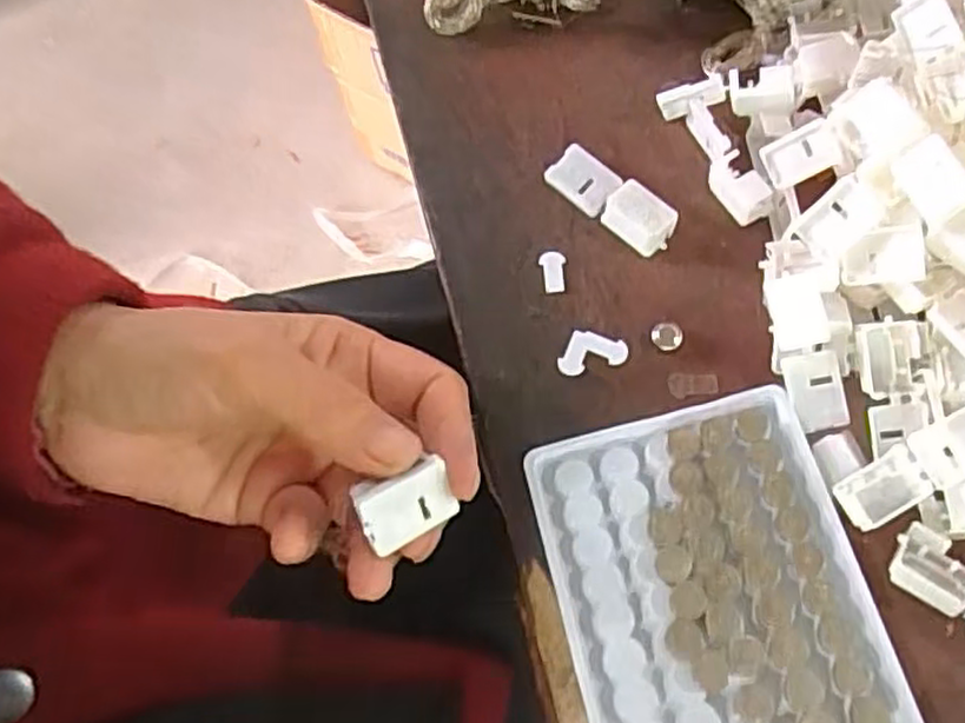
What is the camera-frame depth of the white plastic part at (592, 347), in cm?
29.9
